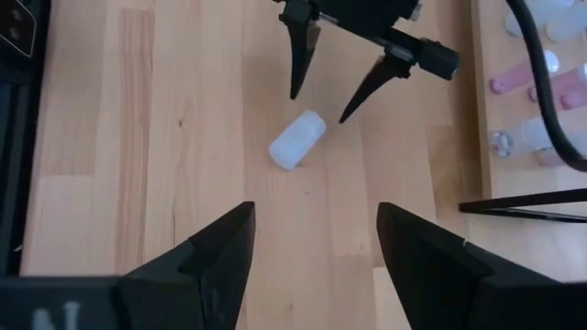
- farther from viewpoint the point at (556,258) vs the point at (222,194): The point at (556,258).
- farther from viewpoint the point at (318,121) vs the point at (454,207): The point at (454,207).
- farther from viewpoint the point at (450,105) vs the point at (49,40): The point at (450,105).
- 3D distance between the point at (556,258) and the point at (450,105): 10.0 inches.
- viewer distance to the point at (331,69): 14.5 inches.
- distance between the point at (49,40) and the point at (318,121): 11.1 inches.
